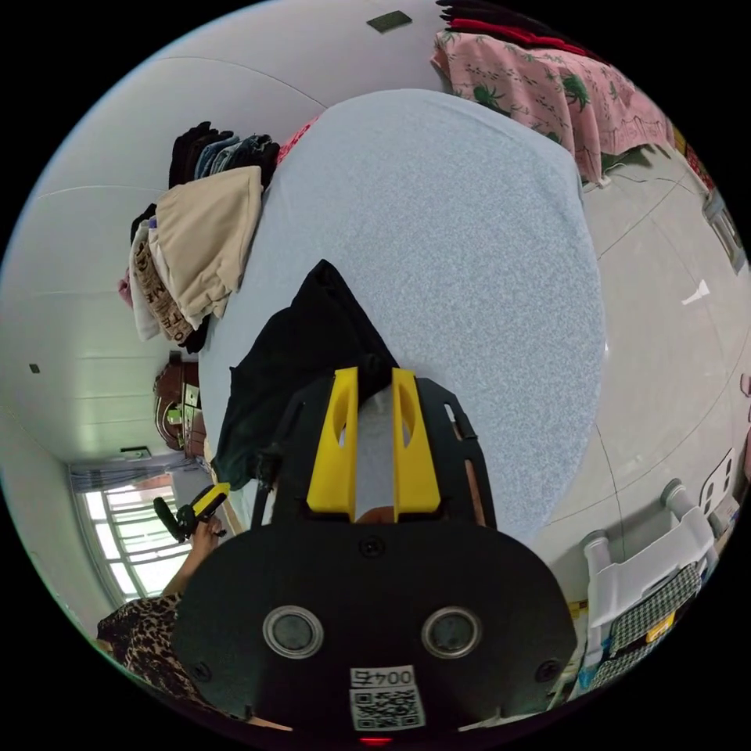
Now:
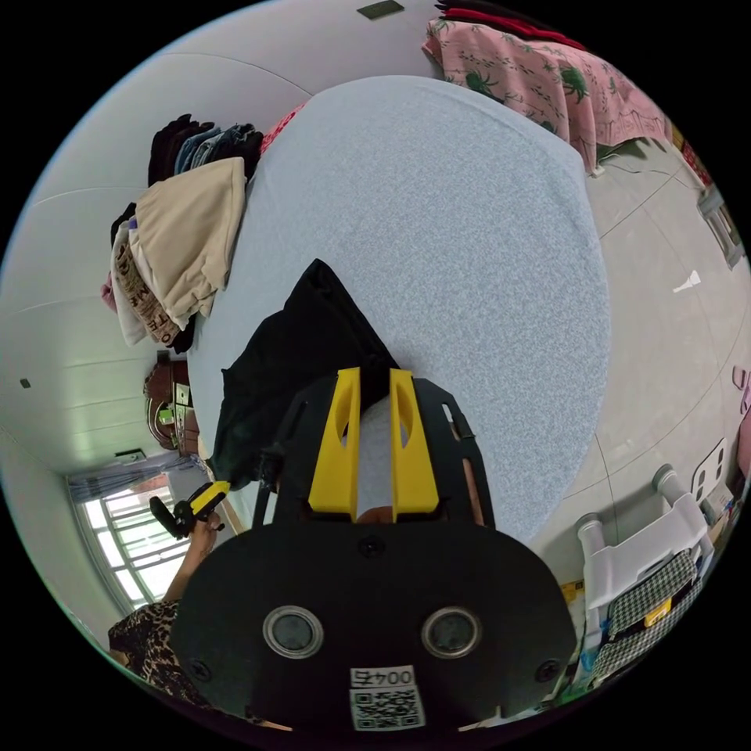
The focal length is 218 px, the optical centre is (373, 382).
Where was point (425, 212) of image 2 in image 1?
[421, 214]
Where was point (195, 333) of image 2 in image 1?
[207, 334]
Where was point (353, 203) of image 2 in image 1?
[358, 209]
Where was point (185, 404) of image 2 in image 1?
[193, 405]
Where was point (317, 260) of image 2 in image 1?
[323, 261]
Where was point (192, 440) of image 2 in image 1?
[198, 441]
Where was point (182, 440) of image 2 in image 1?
[189, 441]
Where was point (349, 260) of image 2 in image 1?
[352, 261]
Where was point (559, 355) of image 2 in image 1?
[552, 342]
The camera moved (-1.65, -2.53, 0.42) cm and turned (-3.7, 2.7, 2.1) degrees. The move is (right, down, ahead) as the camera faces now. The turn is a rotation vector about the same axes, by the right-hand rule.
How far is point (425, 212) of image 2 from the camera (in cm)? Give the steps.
In image 1: (421, 214)
Lens distortion: too large to triangulate
Depth by eye ≈ 18.9 cm
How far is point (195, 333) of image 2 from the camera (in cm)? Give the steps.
In image 1: (207, 334)
Lens distortion: too large to triangulate
Depth by eye ≈ 86.4 cm
